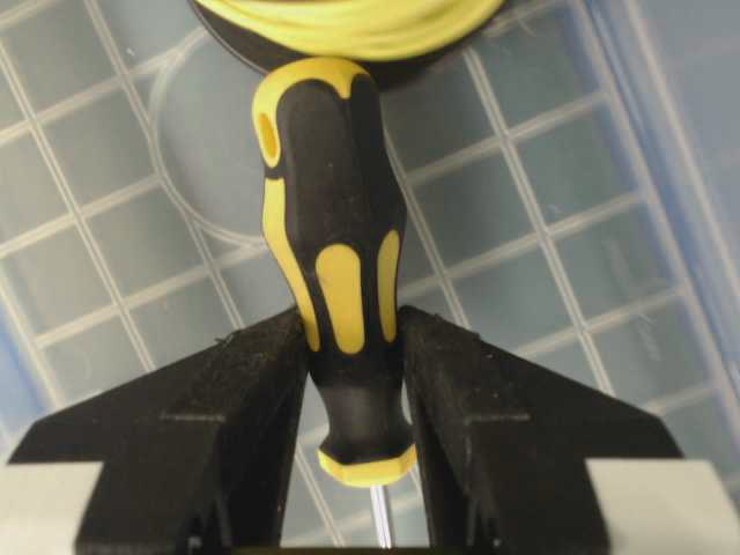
The screwdriver handle @ (328, 231) lies at roughly 0.120 m from the camera.
The range from the camera to pixel (100, 445) is 0.082 m.
As far as I can tell, pixel (26, 199) is 0.193 m from the camera.
Pixel (532, 434) lies at roughly 0.085 m from the camera.
Between pixel (490, 417) and pixel (430, 330), the greater distance from the camera belongs to pixel (430, 330).
The segment joining pixel (100, 445) and the screwdriver handle @ (328, 231) has a length of 0.052 m.
Pixel (585, 390) sits 0.098 m from the camera.
From the lens, pixel (322, 310) is about 0.126 m away.
